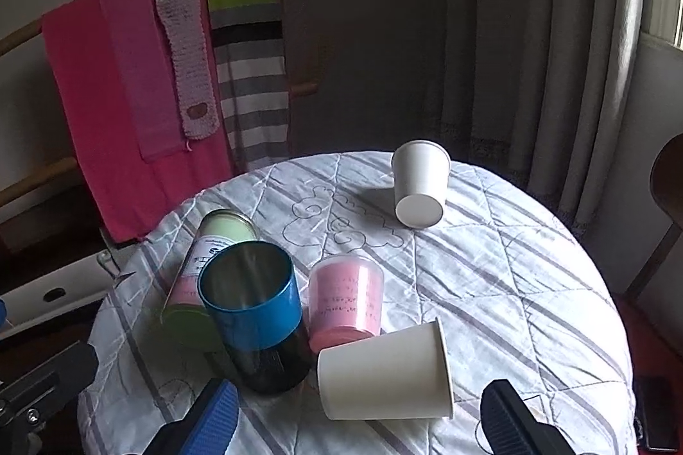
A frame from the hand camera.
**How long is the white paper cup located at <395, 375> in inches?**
~3.5 inches

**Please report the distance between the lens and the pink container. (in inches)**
~12.6 inches

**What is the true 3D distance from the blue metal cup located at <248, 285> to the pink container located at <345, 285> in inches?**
~3.4 inches

